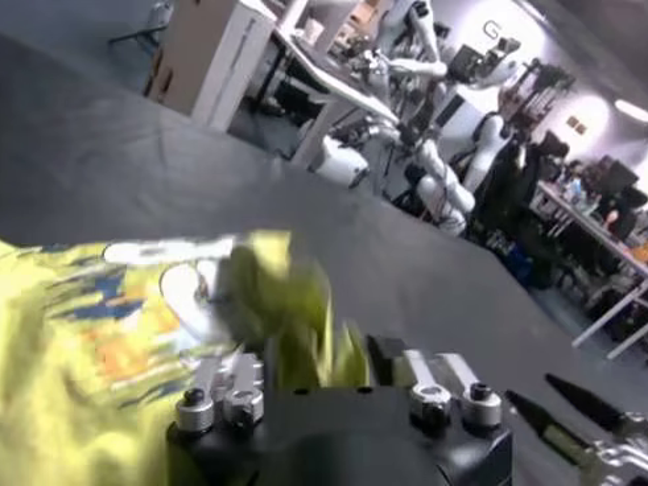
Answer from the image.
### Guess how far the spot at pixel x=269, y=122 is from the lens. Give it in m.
3.433

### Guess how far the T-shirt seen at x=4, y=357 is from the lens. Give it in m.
0.202

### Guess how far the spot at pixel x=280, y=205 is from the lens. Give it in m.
0.510

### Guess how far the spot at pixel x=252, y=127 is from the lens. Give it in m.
3.111

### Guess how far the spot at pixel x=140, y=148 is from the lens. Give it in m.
0.429

